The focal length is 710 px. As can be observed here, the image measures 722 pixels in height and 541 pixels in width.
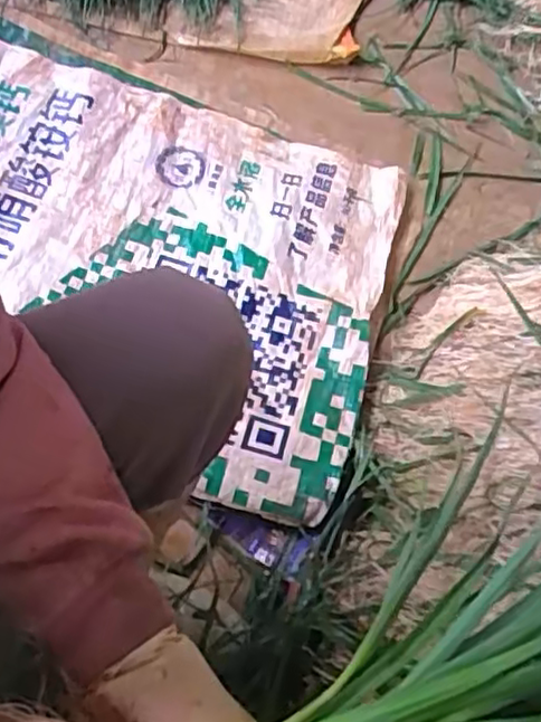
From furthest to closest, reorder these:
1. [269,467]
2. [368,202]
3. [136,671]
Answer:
[368,202] > [269,467] > [136,671]

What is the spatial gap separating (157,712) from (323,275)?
669 mm

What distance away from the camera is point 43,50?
106.2cm

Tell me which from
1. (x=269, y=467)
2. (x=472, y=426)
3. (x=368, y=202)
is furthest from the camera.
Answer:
(x=368, y=202)

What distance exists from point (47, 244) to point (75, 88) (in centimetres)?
27.4

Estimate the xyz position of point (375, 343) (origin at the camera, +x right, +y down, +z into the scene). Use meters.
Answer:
(0.131, -0.024, 0.935)

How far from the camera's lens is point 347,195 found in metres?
1.004

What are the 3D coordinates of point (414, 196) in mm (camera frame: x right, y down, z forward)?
(202, -236, 1029)

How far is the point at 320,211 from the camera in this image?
98.3 cm

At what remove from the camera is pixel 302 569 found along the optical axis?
77.8 cm

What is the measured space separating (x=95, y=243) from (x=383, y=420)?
435 mm

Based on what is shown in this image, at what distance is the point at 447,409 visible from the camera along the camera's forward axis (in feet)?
2.591

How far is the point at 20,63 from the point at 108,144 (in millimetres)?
219

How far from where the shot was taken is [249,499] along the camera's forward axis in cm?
78.5

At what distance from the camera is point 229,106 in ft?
3.462

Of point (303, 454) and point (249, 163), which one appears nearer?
point (303, 454)

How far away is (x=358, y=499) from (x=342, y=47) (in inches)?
27.48

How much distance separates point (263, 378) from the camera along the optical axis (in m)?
0.875

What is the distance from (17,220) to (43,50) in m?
0.334

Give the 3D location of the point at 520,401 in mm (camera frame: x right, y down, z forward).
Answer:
(228, 36, 697)

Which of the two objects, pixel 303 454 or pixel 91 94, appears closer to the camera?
pixel 303 454

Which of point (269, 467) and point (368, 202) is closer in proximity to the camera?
point (269, 467)

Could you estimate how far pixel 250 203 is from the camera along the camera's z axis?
38.79 inches
